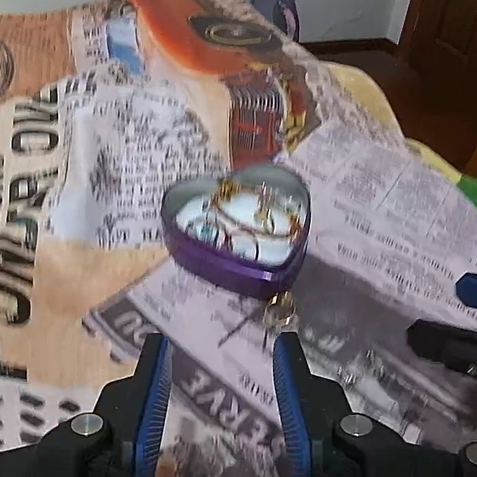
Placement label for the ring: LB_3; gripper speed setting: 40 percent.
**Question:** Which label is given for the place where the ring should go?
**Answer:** LB_3

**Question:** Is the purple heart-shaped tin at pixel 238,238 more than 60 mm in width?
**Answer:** yes

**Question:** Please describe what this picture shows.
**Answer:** A gripper is positioned before an open purple heart-shaped container holding jewellery, with a ring-like item beside it, on a covering printed with newspaper-style text and images.

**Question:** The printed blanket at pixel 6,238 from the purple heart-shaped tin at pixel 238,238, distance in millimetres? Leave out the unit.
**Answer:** 149

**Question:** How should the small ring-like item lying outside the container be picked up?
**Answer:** It should be grasped gently by its band with the fingertips of the gripper, using light force.

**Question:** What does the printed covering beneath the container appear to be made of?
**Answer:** Fabric

